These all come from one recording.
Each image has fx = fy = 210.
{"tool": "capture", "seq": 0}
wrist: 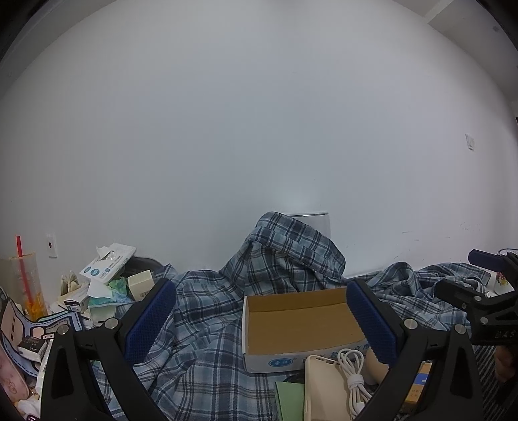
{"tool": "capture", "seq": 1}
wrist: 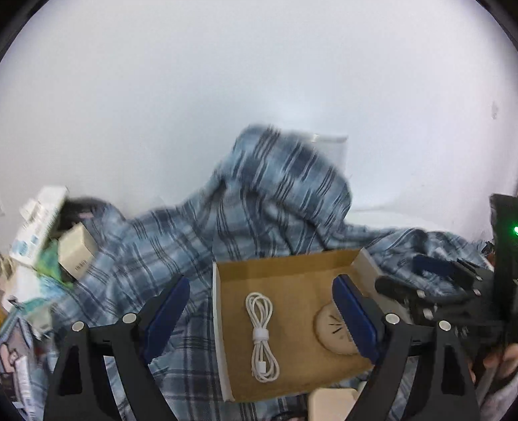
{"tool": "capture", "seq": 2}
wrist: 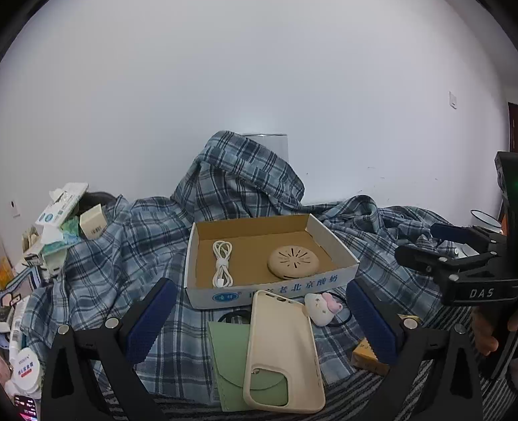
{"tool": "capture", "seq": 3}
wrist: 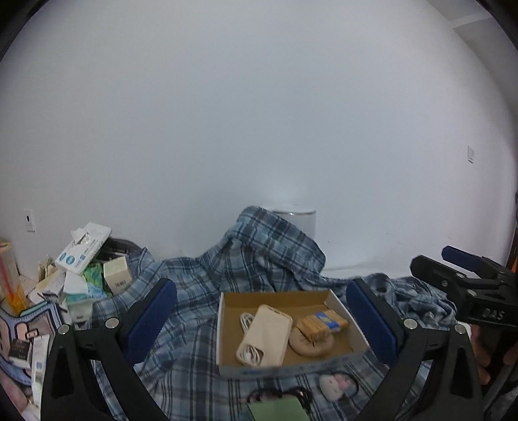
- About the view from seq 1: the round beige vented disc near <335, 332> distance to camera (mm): 209
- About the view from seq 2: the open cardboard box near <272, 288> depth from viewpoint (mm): 239
